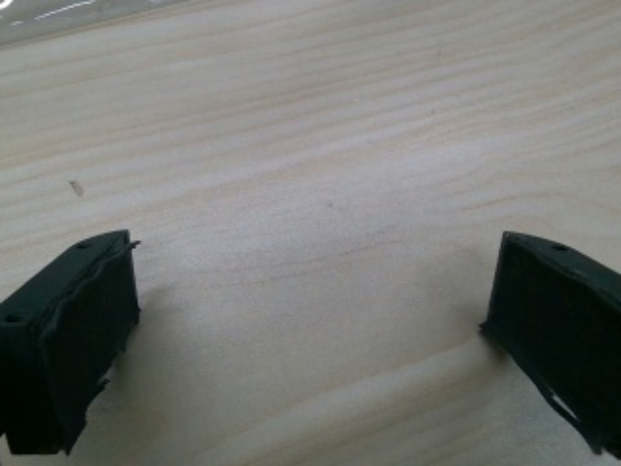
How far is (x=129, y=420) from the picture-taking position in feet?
0.289

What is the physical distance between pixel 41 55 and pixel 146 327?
0.358 ft

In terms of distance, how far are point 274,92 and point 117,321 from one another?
8.9cm

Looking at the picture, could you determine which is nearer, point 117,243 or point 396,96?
point 117,243

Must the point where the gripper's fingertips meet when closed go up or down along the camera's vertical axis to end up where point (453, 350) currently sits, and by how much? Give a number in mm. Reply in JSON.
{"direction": "down", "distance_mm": 20}

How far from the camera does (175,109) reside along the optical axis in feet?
0.428

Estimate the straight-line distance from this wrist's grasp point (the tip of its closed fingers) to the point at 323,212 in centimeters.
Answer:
1.4

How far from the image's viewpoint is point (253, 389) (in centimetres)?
9.3

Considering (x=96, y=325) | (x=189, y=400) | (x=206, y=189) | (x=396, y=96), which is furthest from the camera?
(x=396, y=96)

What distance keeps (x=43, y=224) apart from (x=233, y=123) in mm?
62

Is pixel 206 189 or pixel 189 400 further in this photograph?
pixel 206 189

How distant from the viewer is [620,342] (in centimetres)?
6.5

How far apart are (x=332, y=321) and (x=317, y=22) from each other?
0.112 m

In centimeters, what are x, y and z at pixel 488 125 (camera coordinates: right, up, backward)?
(5.5, 3.3, -13.5)

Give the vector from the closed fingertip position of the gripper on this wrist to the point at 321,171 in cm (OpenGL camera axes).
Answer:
(0.3, 2.5, -0.9)

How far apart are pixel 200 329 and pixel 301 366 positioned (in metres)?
0.025

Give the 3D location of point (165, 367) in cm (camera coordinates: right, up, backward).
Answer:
(-3.3, -3.1, -9.4)

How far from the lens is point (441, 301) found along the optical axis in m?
0.106

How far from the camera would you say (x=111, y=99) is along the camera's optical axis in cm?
13.1

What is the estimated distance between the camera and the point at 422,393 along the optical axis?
3.77 inches

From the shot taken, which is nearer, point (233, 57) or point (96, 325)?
point (96, 325)

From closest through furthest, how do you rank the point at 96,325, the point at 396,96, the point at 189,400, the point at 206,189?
the point at 96,325
the point at 189,400
the point at 206,189
the point at 396,96

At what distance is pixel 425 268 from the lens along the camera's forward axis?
0.110 m

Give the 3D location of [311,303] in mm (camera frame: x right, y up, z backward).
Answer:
(0, -17, -104)

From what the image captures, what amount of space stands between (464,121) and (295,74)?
5.6 centimetres

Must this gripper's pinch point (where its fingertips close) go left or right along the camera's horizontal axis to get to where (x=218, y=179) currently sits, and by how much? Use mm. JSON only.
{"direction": "left", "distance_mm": 26}

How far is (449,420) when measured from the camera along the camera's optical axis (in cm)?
9.4
